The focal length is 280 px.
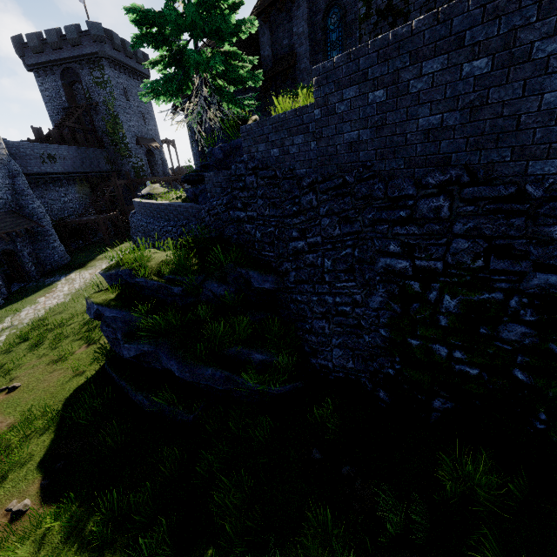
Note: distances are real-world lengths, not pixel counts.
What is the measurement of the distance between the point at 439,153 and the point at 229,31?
8997 millimetres

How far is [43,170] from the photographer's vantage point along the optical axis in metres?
26.2

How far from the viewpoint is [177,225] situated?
14.4 meters

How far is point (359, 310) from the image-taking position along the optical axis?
6.00 m

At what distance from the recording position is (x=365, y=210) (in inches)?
221

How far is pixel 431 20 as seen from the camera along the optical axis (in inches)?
156

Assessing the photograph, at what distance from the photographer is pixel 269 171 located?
7.66 meters

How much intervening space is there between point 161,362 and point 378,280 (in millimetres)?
5836

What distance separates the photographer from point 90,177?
32.3m

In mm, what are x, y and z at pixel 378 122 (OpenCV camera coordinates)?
(1786, -2800, 4992)

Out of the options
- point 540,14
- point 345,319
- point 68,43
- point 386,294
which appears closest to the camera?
point 540,14

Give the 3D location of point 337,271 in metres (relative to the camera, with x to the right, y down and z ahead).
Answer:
(1.35, -0.17, 6.40)

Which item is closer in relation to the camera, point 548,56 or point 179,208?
point 548,56

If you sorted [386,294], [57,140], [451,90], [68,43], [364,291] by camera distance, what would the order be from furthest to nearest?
[68,43] → [57,140] → [364,291] → [386,294] → [451,90]

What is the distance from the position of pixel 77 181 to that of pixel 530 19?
1505 inches

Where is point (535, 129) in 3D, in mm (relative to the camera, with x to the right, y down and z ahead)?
(3234, -1877, 3502)

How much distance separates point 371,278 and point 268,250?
342 cm

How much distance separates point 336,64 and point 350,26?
10.0 metres

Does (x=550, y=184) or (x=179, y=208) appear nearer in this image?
(x=550, y=184)

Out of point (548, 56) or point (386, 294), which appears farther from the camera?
point (386, 294)

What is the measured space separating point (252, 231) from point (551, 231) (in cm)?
666

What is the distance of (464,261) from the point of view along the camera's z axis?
4.39m

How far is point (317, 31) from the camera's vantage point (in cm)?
1342
